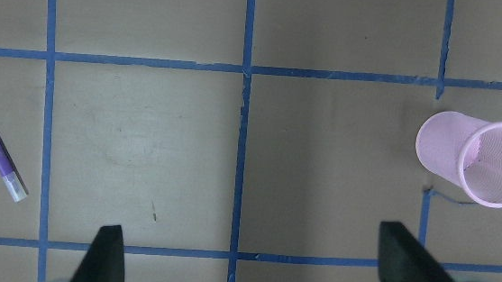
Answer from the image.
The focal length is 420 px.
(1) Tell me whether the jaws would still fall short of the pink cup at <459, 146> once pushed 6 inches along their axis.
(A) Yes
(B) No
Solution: (A) Yes
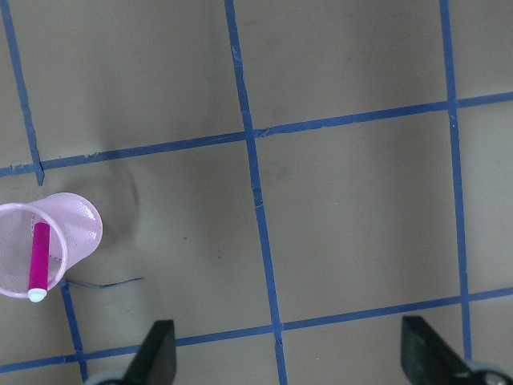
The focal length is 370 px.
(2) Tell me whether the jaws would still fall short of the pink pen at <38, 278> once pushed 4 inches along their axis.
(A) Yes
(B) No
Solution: (A) Yes
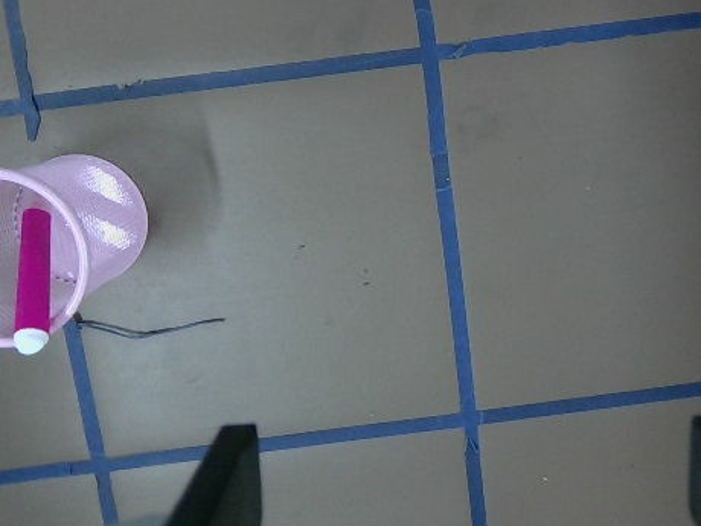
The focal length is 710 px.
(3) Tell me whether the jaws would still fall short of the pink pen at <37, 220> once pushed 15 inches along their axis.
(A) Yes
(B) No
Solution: (B) No
